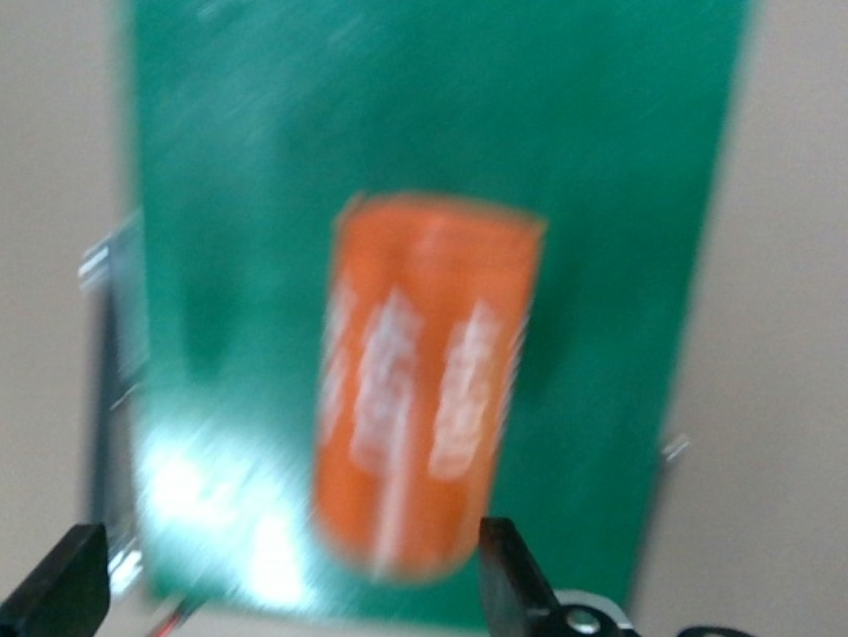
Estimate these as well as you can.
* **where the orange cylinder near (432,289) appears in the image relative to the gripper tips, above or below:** above
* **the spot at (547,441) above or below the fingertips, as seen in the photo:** above
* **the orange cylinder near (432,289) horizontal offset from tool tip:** right by 3.0 centimeters
